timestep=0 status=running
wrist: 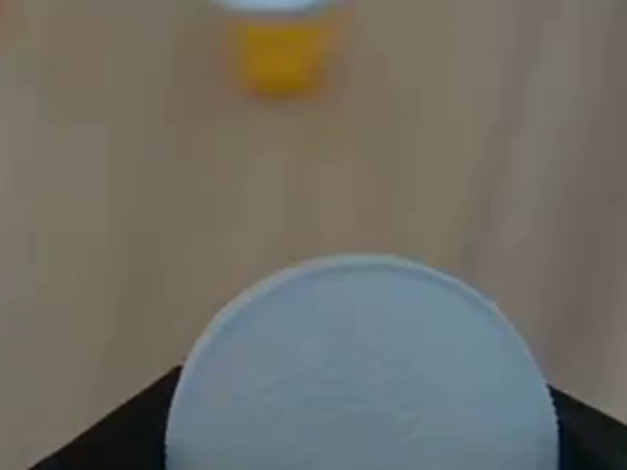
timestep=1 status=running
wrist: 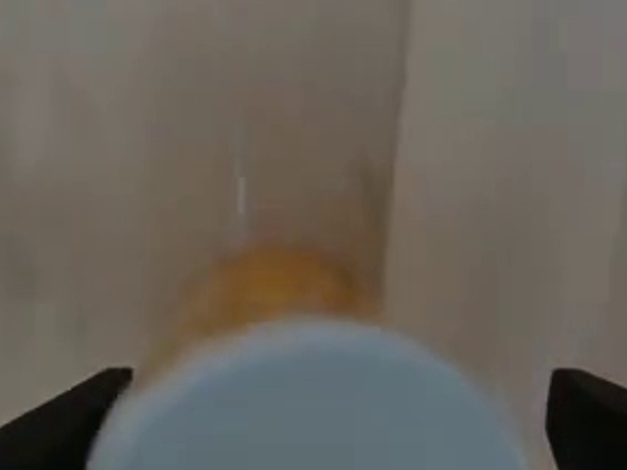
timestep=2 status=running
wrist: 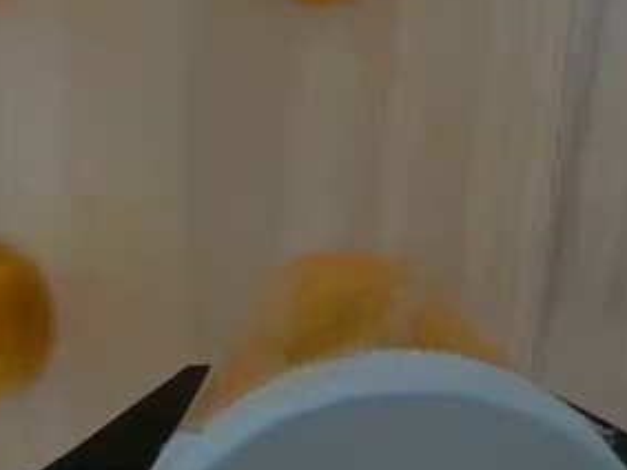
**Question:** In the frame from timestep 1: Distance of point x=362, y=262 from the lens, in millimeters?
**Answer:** Around 117 mm.

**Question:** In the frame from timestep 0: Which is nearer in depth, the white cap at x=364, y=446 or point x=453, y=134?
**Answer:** The white cap at x=364, y=446, it seems.

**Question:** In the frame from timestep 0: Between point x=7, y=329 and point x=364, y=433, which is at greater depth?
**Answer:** Point x=7, y=329 is the more distant one.

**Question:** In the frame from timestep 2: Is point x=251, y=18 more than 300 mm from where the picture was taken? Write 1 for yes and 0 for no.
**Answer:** 0

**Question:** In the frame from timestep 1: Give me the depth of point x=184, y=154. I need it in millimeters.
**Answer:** It's 110 mm away.

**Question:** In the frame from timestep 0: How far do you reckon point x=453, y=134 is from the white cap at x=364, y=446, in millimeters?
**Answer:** Best guess: 127 mm.

